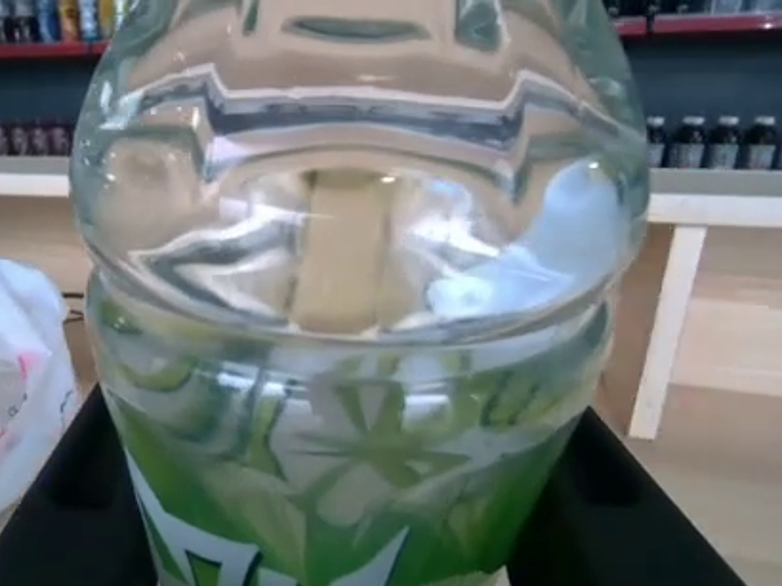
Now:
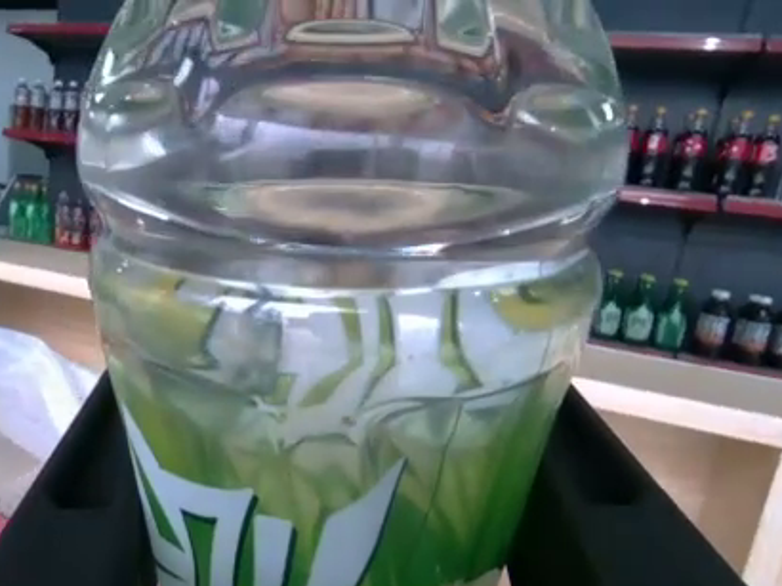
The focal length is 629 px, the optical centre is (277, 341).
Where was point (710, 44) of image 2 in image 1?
out of view
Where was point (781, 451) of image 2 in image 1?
[673, 227]
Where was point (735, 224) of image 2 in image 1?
[664, 44]
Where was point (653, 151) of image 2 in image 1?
out of view
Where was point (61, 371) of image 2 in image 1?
out of view
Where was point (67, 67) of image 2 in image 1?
out of view
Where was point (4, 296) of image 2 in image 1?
out of view
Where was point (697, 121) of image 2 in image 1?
out of view
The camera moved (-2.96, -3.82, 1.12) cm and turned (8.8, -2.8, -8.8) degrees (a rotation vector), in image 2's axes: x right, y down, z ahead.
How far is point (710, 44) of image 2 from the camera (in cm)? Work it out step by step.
Match in image 1: out of view, so can't triangulate
Depth by eye ~ 139.6 cm
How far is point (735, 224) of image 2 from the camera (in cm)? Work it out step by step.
Match in image 1: (664, 44)
Lens distortion: small
With the camera's turn undone = (664, 44) rotated by (-8.8, 2.8, 8.8) degrees = (720, 209)
Disparity in x = 720 - 735 = -15 px
Pixels from centre = 720 - 277 = 443 px
Depth = (focal length * move right - pixels from centre * move ahead) / disparity = (629 * (-2.96) - 443 * 1.12) / (-15) = (-1861.84 - 496.16) / (-15) = -2358 / (-15) = 157.2 cm
